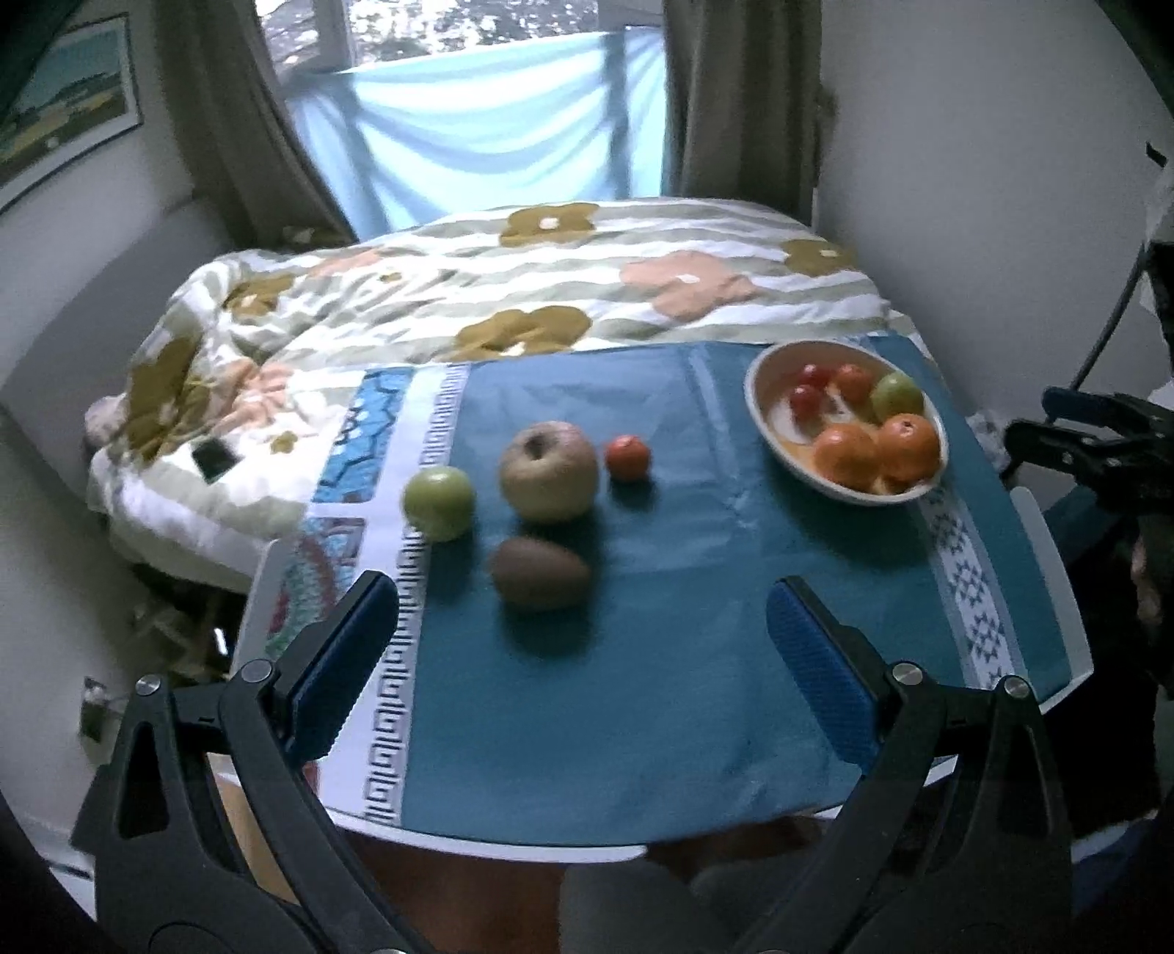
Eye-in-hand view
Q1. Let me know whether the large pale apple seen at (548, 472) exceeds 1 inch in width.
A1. Yep

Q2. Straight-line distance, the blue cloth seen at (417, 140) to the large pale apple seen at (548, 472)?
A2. 60.9 inches

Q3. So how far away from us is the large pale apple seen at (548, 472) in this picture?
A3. 11.4 inches

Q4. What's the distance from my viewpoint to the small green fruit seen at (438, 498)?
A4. 11.8 inches

